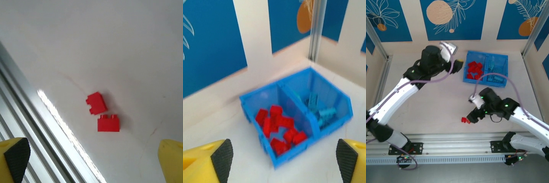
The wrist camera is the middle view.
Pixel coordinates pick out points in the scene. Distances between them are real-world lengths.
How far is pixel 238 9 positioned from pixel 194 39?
6.17 inches

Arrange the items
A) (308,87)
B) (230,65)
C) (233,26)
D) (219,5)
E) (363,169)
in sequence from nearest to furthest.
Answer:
(363,169) < (219,5) < (233,26) < (230,65) < (308,87)

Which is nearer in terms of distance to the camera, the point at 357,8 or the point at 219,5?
the point at 219,5

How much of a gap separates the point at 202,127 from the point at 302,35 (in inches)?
23.02

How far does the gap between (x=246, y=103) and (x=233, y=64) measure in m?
0.163

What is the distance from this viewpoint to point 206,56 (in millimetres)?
470

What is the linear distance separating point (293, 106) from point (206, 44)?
0.326 metres

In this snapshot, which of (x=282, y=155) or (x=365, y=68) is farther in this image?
(x=365, y=68)

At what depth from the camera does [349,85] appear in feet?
2.192

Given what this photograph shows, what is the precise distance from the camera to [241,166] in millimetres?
457

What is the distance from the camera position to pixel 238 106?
24.46 inches

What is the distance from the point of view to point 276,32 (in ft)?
1.972

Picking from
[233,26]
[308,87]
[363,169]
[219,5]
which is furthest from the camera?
[308,87]

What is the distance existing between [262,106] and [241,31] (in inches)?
10.68

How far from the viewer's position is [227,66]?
53.6 cm

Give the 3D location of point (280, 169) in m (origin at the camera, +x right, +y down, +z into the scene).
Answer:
(0.017, 0.231, 0.440)

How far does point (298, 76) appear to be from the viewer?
0.581 metres

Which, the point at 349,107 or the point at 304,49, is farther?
the point at 304,49

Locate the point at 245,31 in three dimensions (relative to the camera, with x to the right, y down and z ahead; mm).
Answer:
(-98, -204, 509)

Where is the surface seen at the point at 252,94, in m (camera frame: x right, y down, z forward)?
(-0.074, 0.010, 0.516)

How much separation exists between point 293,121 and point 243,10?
1.296 feet

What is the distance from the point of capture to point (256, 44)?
57.0 cm

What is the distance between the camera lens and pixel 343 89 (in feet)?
2.137
